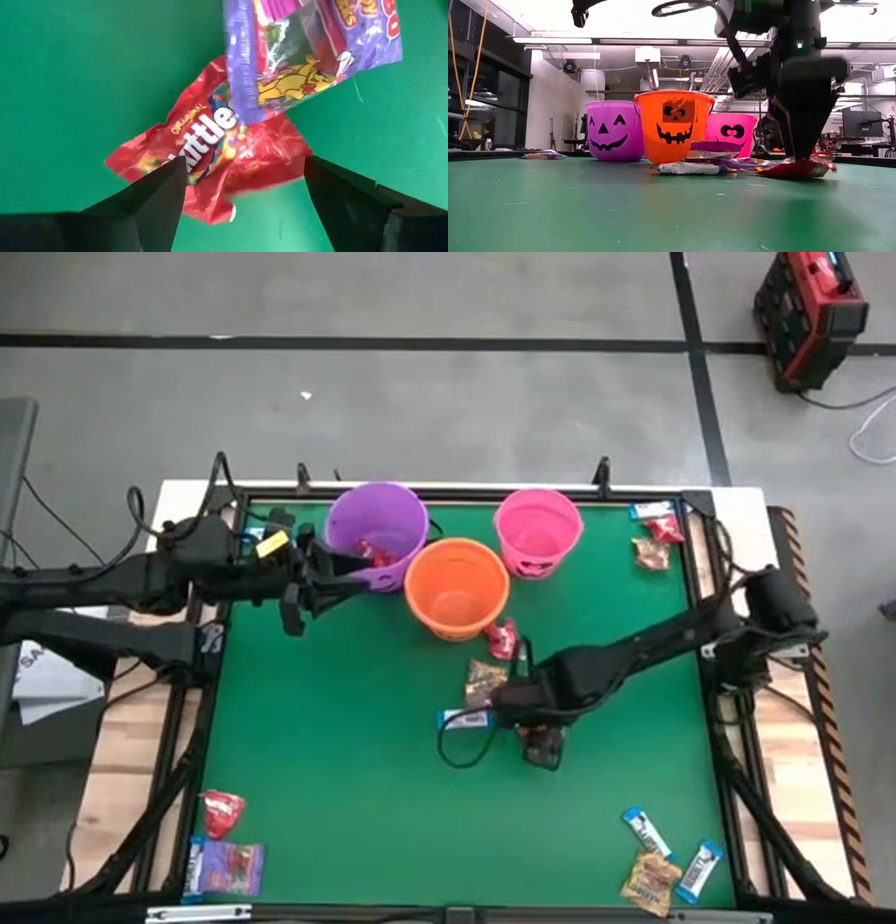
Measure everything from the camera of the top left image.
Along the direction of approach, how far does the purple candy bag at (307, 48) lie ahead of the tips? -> 0.5 centimeters
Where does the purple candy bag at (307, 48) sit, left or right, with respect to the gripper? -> right
